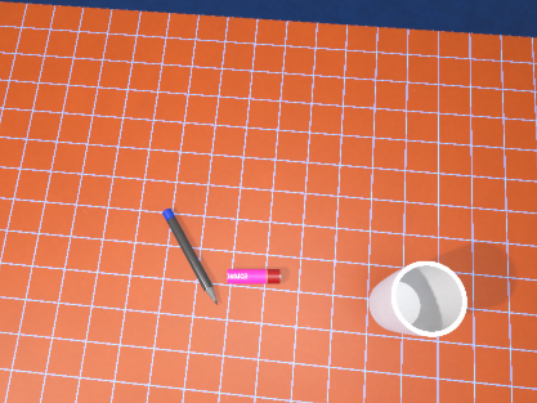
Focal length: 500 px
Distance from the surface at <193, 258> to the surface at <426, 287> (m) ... 0.214
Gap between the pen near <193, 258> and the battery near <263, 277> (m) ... 0.014
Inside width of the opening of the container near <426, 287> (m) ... 0.050
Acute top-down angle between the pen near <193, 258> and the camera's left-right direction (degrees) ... 60
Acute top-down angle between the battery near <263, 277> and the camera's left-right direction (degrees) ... 1
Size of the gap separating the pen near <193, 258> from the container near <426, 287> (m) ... 0.142
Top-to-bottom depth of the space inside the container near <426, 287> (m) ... 0.089
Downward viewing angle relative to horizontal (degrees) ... 75
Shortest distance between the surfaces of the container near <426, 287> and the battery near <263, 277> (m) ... 0.085
